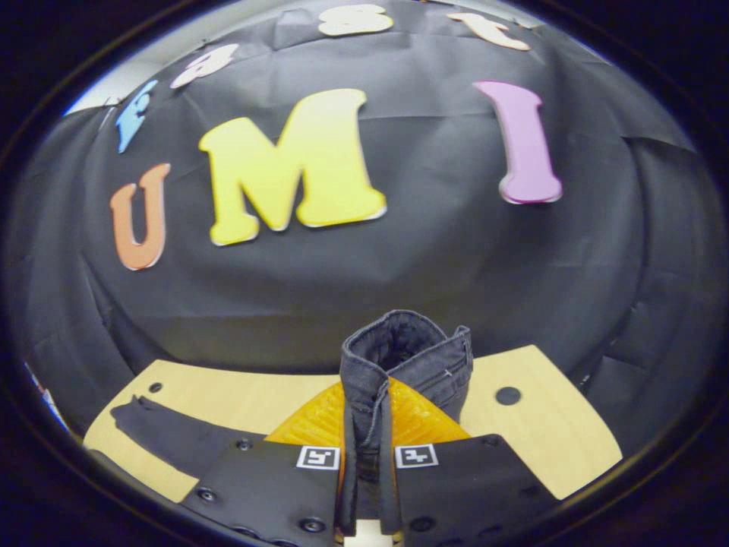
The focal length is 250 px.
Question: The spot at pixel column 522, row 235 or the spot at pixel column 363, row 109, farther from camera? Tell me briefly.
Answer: It's the spot at pixel column 522, row 235.

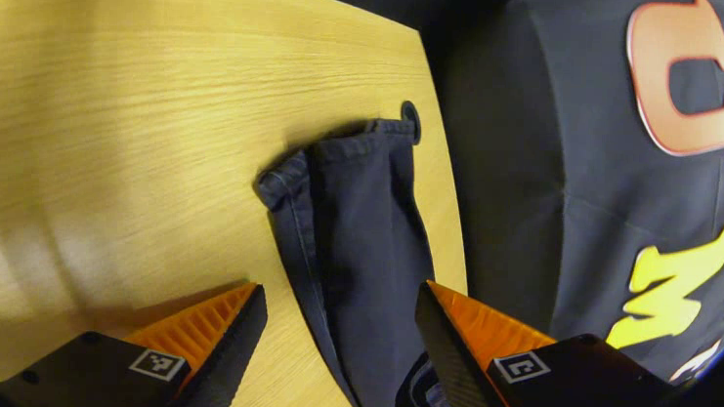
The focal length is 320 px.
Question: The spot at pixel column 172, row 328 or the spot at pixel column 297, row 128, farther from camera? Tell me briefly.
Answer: It's the spot at pixel column 297, row 128.

